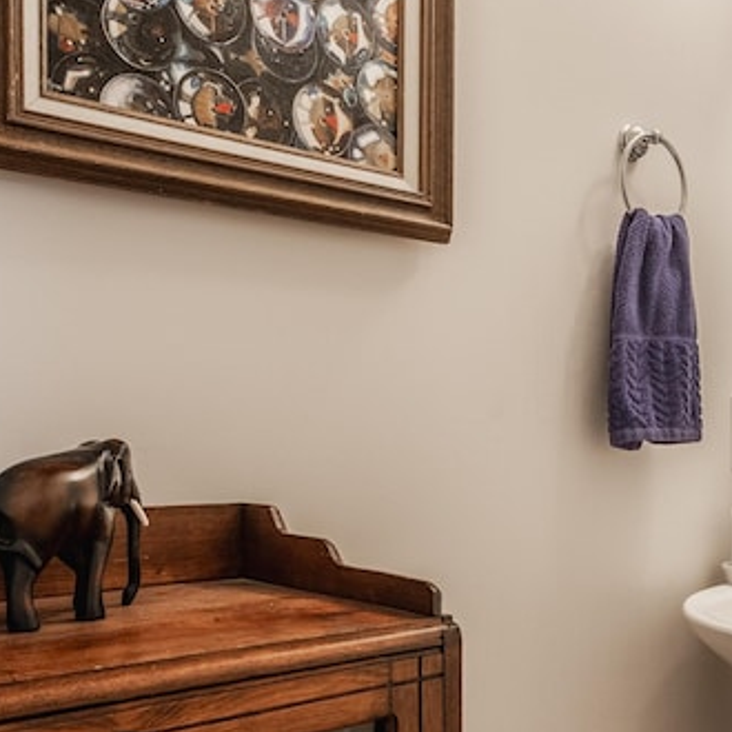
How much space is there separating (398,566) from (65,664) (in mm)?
627

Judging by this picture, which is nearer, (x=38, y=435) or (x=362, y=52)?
(x=38, y=435)

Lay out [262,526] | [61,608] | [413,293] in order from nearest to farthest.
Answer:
[61,608] → [262,526] → [413,293]

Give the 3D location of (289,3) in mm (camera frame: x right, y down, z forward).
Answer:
(-78, -386, 1165)

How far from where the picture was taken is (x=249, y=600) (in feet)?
3.04

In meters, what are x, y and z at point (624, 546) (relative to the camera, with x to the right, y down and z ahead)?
(0.39, 0.27, 1.50)

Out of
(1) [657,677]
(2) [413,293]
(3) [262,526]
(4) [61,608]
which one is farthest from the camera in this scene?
(1) [657,677]

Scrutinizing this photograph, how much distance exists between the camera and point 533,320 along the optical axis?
1413 mm

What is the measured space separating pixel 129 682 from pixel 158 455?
1.44 ft

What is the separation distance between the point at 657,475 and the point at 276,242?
732mm

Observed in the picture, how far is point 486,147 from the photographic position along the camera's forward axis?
1.38 meters

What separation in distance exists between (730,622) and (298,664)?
0.83m

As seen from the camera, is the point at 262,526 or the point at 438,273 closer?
the point at 262,526

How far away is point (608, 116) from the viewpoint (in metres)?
1.53

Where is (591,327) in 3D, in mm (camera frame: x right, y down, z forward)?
(327, -56, 1477)

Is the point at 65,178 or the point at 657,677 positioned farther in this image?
the point at 657,677

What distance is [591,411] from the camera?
147cm

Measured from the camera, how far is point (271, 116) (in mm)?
1150

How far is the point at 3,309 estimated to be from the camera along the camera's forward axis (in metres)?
1.01

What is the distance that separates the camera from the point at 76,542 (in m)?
0.81

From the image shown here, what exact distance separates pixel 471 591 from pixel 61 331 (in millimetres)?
608

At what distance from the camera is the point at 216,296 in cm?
113

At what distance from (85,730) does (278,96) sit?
2.40 ft
